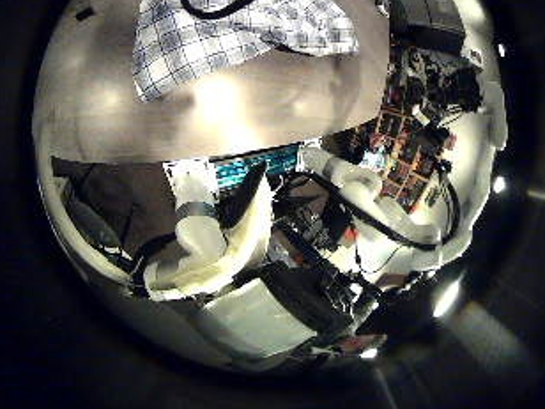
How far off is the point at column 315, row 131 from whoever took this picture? 36.7 centimetres
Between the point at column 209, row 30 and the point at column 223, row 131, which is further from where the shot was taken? the point at column 223, row 131
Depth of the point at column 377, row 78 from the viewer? 35.9 centimetres
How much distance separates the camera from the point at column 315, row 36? 10.6 centimetres
